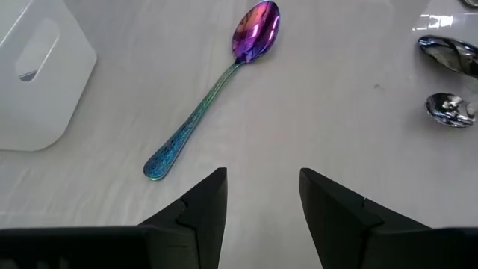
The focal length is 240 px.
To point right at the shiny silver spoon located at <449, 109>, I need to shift 16.0 centimeters right and 0.9 centimeters up.
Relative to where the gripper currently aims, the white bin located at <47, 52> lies 16.5 centimeters left and 5.3 centimeters up.
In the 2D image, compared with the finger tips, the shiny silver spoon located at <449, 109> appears higher.
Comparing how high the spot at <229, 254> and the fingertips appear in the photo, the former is lower.
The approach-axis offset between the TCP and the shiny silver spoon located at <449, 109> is 9.6 centimeters.
